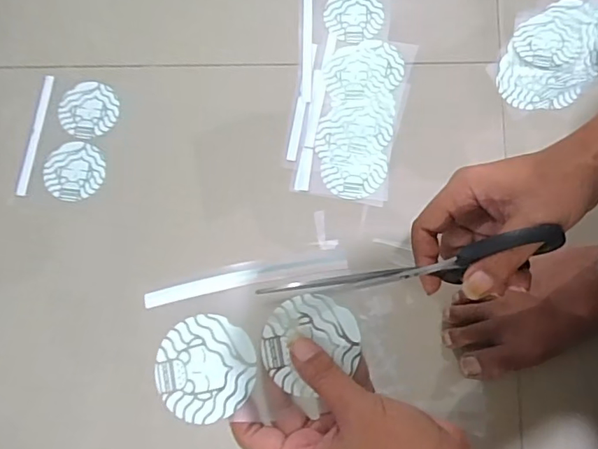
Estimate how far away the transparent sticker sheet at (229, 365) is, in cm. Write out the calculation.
Edges: (155, 382), (361, 343)
Real span: about 14.0 cm
Span in pixels = sqrt((361 - 155)^2 + (382 - 343)^2) = 210 px
Focal length: about 510 px
Depth = focal length * real span / span in pixels = 510 * 14.0 / 210 = 34.0 cm
